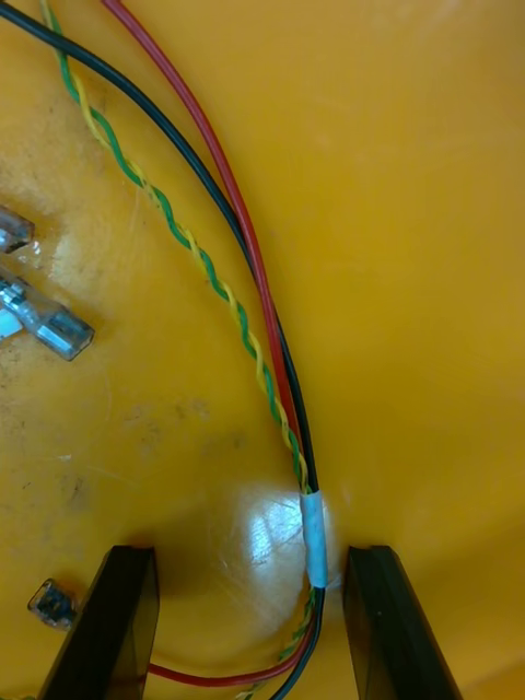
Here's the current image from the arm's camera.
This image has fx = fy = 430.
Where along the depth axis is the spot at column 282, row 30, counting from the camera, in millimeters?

63 millimeters

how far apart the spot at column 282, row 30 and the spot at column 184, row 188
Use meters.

0.03 meters

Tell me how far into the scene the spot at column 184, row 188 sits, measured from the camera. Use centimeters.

7 centimeters

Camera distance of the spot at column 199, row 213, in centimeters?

7 centimeters

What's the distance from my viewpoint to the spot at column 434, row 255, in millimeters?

74 millimeters

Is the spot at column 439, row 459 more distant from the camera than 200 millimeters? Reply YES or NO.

NO

